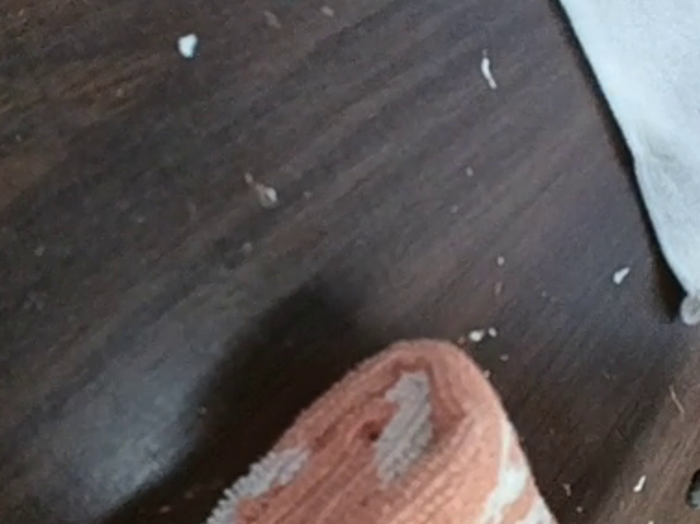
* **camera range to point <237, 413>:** 8.9 centimetres.
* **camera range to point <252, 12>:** 9.4 centimetres.
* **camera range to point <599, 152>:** 15.4 centimetres.
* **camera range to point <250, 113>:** 9.3 centimetres.
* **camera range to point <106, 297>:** 7.8 centimetres.
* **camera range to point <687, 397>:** 18.8 centimetres.
